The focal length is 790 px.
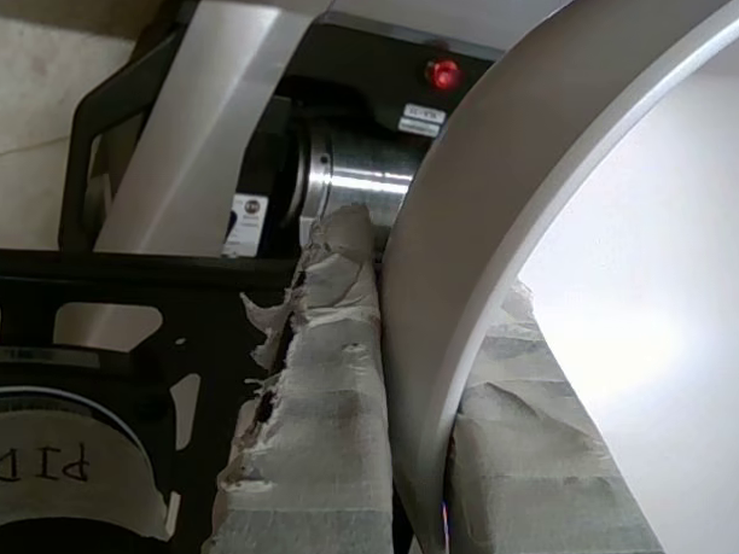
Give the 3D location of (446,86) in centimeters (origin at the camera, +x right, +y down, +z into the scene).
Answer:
(6.6, -16.8, 69.9)

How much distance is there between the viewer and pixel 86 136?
0.629 meters

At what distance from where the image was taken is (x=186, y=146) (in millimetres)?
640

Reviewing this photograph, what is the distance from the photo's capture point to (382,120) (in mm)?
702

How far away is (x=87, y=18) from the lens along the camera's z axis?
0.795 meters

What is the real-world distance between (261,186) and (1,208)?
0.333 metres

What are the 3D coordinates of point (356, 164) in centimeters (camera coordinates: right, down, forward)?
(-1.4, -11.0, 77.4)

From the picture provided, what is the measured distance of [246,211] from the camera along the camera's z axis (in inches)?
28.29

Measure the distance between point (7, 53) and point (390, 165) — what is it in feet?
1.327

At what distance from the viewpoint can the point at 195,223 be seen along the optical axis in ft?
2.197

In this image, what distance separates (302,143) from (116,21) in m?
0.253

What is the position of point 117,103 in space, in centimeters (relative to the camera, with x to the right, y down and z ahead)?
(-20.4, -14.0, 62.5)

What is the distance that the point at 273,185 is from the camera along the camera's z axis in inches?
29.01

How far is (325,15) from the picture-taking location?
62.9cm

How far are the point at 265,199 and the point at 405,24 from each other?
0.659 ft

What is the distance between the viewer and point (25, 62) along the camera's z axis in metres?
0.791
